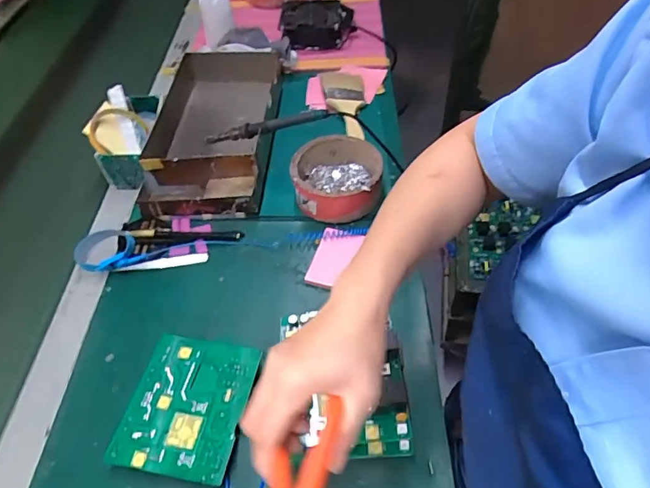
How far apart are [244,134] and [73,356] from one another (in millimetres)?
360

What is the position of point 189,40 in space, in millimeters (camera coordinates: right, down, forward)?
(-267, -403, 925)

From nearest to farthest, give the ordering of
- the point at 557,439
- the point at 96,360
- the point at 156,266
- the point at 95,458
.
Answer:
1. the point at 557,439
2. the point at 95,458
3. the point at 96,360
4. the point at 156,266

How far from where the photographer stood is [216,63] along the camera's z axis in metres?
0.806

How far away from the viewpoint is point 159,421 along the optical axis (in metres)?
0.459

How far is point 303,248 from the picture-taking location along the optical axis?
24.18 inches

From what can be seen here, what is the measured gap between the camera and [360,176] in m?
0.673

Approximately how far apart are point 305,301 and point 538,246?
0.354 meters

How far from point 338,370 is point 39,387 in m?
0.400

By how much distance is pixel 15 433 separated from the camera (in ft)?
1.575

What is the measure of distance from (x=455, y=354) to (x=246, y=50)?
35.05 inches

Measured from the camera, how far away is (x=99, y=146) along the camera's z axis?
2.134ft

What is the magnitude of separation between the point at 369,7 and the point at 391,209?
890 millimetres

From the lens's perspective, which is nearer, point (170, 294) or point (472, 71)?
point (170, 294)

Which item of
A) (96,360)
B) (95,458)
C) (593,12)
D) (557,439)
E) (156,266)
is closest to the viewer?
(557,439)

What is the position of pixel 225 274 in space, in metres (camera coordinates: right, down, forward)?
(-0.123, 0.037, 0.588)

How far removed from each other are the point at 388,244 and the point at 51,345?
1.421ft

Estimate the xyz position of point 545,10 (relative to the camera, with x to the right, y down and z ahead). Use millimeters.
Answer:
(496, -527, 1036)

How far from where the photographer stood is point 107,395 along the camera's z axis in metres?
0.507

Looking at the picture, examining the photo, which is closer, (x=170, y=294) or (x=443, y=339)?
(x=170, y=294)

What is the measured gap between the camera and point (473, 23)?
105.8 centimetres

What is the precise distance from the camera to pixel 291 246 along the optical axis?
62.0cm

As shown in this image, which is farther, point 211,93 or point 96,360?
point 211,93
